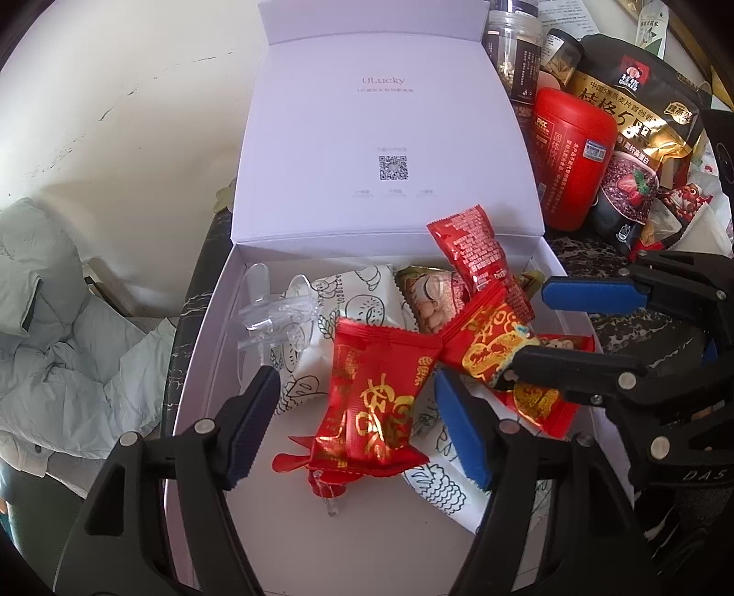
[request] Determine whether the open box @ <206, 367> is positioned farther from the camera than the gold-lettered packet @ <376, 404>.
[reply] yes
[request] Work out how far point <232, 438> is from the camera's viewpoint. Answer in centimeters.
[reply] 6.7
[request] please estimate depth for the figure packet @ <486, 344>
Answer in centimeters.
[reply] 12.0
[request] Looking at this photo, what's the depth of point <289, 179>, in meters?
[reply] 0.178
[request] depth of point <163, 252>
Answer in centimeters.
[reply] 48.1
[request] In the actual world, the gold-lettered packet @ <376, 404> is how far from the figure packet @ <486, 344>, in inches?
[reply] 2.3
